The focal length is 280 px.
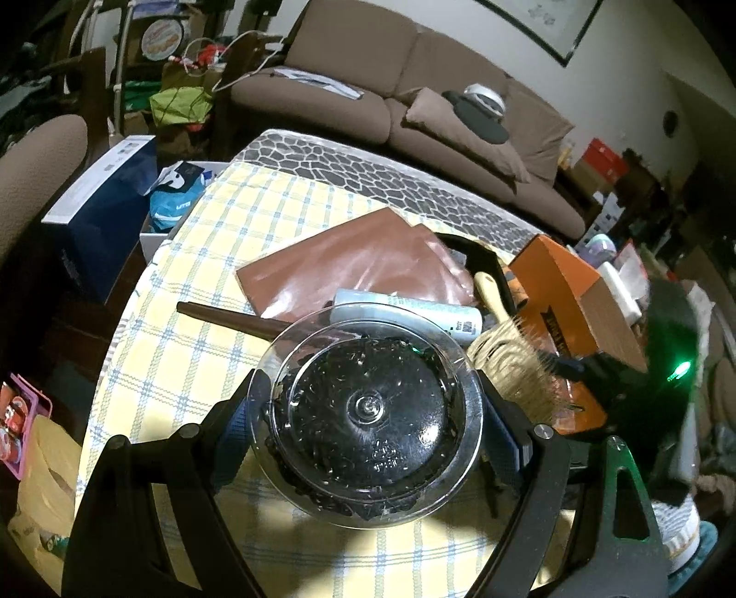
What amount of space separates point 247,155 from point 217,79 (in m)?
0.80

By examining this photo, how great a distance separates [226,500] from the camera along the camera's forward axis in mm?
127

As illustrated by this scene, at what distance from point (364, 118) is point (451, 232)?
68.2cm

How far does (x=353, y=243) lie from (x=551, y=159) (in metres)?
1.82

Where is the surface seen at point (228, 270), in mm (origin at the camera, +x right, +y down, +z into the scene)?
(-123, -23, 233)

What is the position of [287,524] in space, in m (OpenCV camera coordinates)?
(-0.050, 0.143, 0.131)

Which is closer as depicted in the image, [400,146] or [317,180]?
[317,180]

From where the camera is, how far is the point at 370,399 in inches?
3.60

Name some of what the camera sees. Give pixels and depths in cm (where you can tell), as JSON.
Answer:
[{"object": "checked worktop", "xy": [184, 368], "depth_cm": 16.7}, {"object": "clear jar", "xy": [370, 410]}, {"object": "brown folder", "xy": [350, 267], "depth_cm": 25.2}]

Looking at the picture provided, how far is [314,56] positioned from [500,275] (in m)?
1.46

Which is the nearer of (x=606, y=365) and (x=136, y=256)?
(x=606, y=365)

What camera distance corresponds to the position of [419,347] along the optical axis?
105 millimetres

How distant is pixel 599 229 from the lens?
5.306ft

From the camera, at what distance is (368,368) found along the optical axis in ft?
0.32

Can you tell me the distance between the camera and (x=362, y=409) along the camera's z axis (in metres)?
0.09

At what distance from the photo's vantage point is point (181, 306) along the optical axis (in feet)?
0.63

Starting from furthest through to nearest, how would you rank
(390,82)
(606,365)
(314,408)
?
(390,82) → (606,365) → (314,408)

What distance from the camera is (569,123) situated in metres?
1.21
